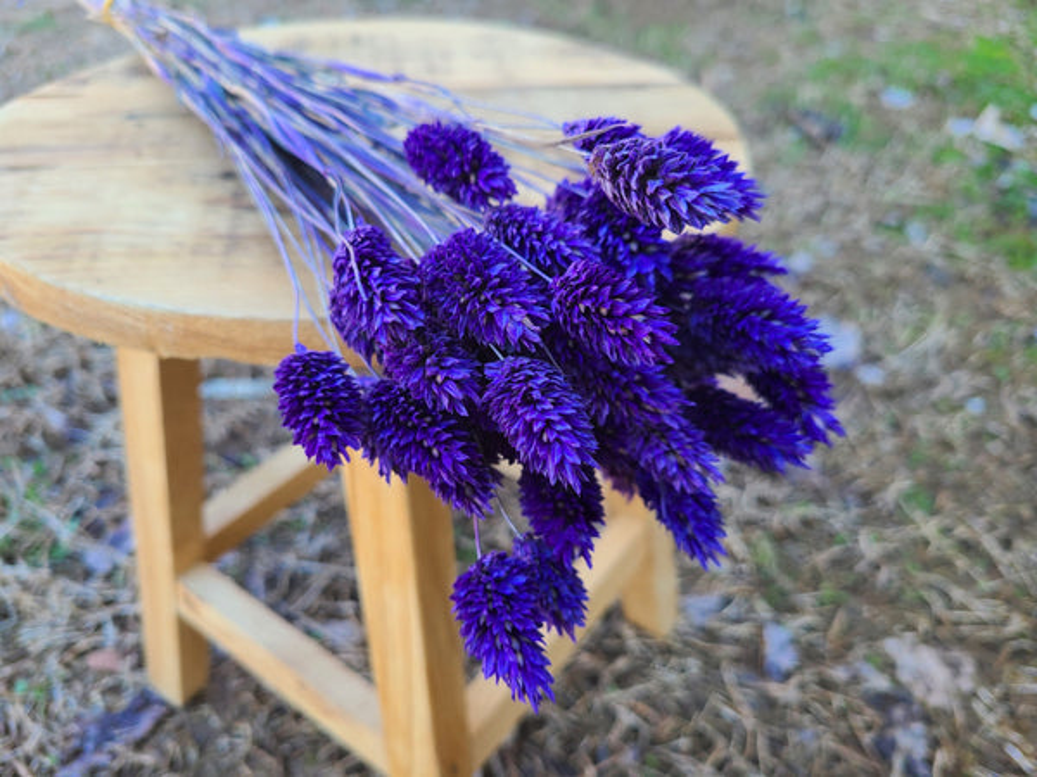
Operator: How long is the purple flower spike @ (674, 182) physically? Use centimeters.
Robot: 3.7
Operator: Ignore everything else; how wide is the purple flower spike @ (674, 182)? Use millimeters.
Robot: 20
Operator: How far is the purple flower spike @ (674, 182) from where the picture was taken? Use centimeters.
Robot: 28.4
